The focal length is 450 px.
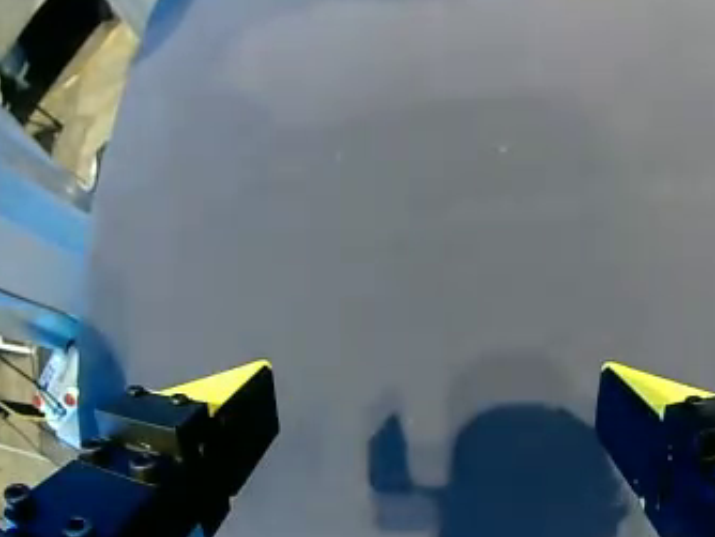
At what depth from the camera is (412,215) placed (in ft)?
0.880

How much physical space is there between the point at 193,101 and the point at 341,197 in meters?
0.187

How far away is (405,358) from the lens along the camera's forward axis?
247 mm

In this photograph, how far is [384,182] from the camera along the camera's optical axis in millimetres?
280

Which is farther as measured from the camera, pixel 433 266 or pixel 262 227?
pixel 262 227

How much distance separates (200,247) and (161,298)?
0.164 feet

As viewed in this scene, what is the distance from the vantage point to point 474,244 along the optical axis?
251mm

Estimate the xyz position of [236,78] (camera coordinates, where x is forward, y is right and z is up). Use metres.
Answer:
(0.353, -0.109, 0.158)

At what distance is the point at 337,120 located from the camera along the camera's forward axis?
1.002 feet

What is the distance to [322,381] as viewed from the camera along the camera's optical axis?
0.259 metres

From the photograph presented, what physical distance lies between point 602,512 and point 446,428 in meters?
0.099

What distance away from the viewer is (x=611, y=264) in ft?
0.727

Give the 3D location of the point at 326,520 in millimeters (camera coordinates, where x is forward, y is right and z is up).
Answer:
(237, -24, -149)

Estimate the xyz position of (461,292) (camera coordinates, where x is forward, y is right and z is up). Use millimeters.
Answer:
(247, 57, -14)

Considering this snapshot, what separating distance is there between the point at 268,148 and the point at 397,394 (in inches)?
7.63

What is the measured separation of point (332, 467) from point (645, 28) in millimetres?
369

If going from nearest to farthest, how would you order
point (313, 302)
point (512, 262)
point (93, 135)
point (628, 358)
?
point (628, 358)
point (512, 262)
point (313, 302)
point (93, 135)

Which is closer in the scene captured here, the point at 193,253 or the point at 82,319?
the point at 193,253

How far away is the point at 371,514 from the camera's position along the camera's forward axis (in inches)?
9.06

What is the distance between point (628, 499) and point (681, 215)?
168 mm

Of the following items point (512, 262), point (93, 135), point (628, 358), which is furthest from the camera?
point (93, 135)

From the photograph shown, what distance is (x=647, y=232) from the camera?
218 mm

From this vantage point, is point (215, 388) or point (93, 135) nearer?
point (215, 388)
